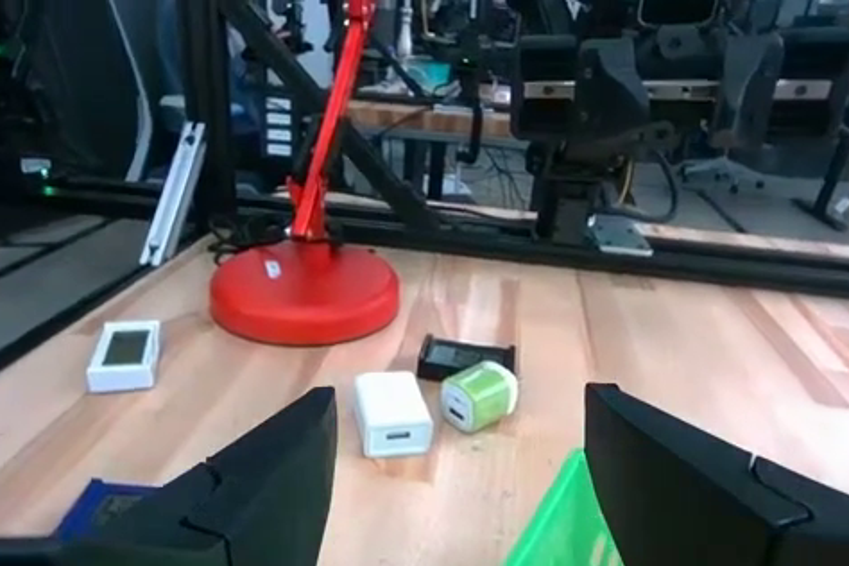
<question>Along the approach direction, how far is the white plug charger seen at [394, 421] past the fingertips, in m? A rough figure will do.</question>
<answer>0.17 metres</answer>
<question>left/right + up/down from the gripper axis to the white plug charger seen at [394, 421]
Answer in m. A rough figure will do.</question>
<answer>left: 0.02 metres and down: 0.10 metres</answer>
